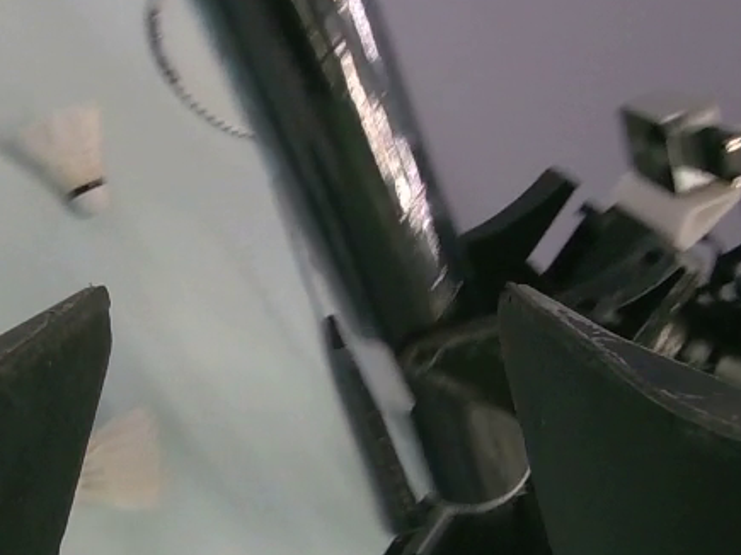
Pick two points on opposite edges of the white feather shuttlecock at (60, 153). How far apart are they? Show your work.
Physical size ~ 7.2 cm
Edges: (56, 112), (65, 200)
Apparent size = sqrt((65 - 56)**2 + (200 - 112)**2) = 88 px
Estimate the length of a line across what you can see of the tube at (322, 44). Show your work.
Physical size ~ 5.6 cm
Edges: (237, 86), (376, 19)
Apparent size = sqrt((376 - 237)**2 + (86 - 19)**2) = 154 px
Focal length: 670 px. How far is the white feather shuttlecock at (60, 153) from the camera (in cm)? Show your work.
Depth = focal length * physical size / apparent size = 670 * 7.2 / 88 = 54.8 cm
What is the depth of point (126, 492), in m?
0.409
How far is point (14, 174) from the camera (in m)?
0.520
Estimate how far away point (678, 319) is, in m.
0.314
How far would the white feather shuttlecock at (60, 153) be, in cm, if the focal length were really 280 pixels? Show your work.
Depth = focal length * physical size / apparent size = 280 * 7.2 / 88 = 22.9 cm
